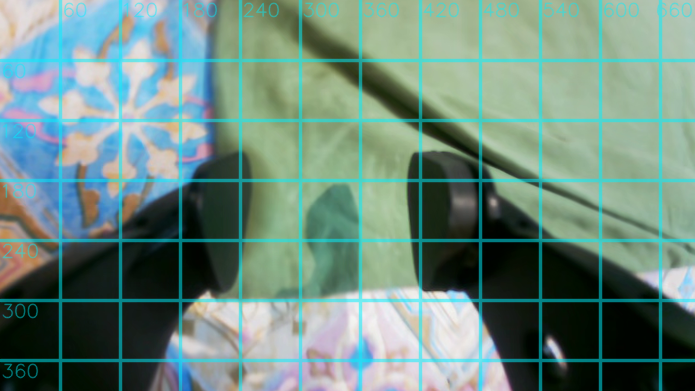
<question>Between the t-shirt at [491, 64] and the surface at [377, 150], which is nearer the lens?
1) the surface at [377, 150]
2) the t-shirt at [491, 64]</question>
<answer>1</answer>
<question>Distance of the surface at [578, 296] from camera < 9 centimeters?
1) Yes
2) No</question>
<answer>1</answer>
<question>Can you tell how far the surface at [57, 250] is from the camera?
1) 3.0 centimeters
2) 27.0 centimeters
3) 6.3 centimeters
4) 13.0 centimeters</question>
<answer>4</answer>
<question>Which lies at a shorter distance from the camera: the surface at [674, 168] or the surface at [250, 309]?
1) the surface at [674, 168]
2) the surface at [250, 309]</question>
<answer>2</answer>
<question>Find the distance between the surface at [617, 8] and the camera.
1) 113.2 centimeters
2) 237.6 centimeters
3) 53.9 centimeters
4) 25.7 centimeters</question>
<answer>4</answer>
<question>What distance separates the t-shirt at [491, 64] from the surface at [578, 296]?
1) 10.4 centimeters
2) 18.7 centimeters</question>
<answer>2</answer>
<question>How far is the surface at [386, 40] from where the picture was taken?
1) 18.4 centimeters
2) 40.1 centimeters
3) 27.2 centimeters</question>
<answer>1</answer>
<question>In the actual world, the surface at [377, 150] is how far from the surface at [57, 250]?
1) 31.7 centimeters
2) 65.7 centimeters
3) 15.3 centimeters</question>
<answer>3</answer>
